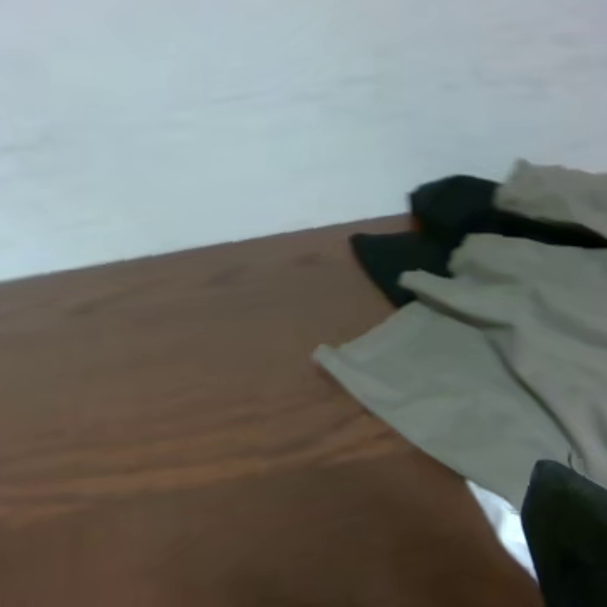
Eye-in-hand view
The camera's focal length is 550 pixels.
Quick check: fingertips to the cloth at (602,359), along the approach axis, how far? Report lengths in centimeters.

around 18.6 centimeters

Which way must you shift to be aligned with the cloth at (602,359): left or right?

right

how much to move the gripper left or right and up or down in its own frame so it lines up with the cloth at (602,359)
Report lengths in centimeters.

right by 18.9 centimeters / down by 8.1 centimeters

